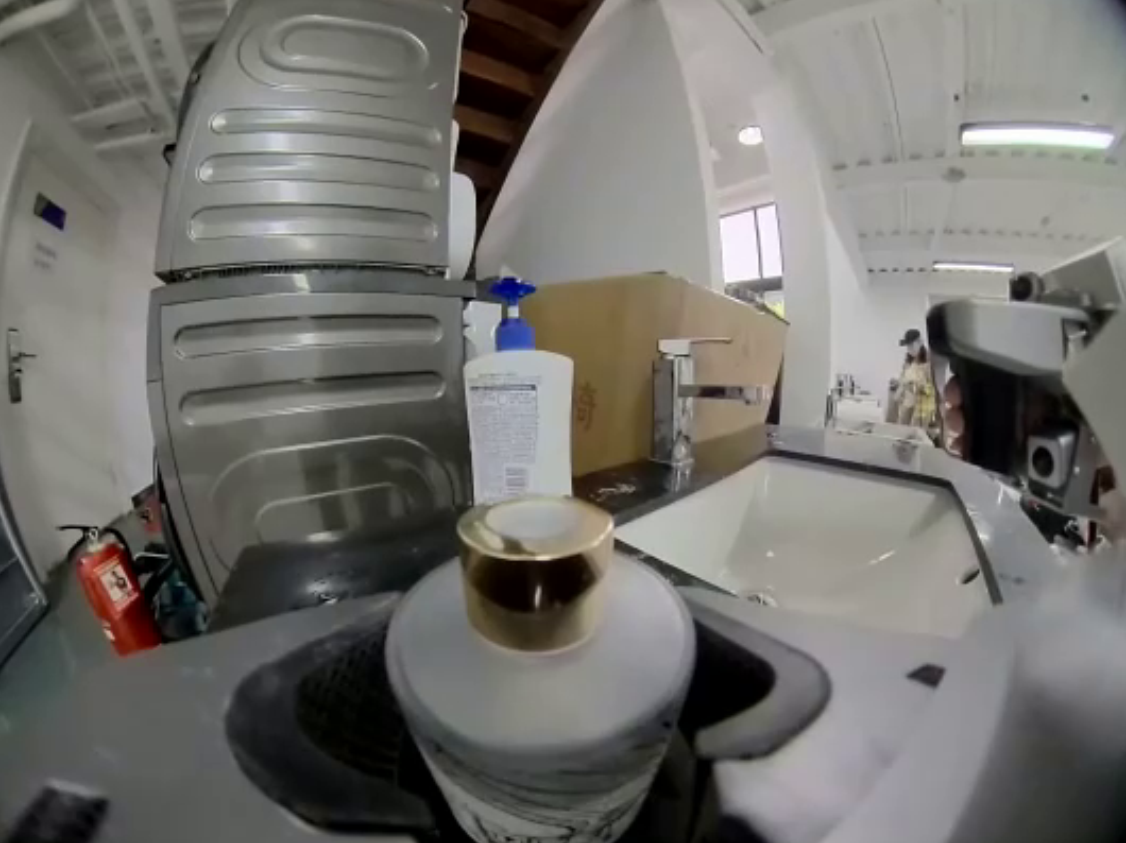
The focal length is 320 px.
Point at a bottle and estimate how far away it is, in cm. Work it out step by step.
Position in the image: (519, 389)
Endpoints: (466, 390), (570, 390)
Apparent size = 570 − 466 = 104 px
Actual size ≈ 8.2 cm
Depth = focal length × actual size ÷ apparent size = 320 × 8.2 ÷ 104 = 25.2 cm
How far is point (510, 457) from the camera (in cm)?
24.5
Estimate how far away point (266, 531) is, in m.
0.405
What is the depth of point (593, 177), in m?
1.194
